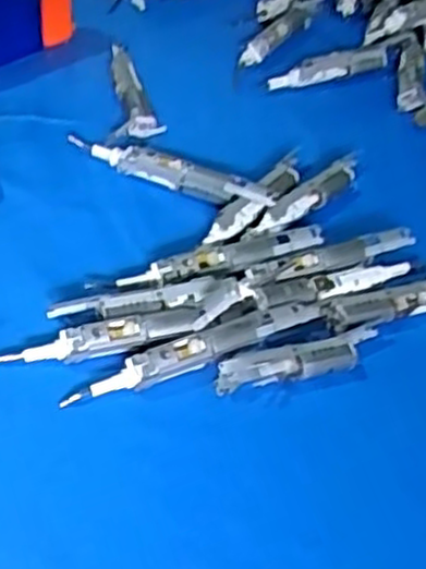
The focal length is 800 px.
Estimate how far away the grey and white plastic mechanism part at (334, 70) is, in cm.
63.1
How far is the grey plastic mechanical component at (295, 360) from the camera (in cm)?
45.3
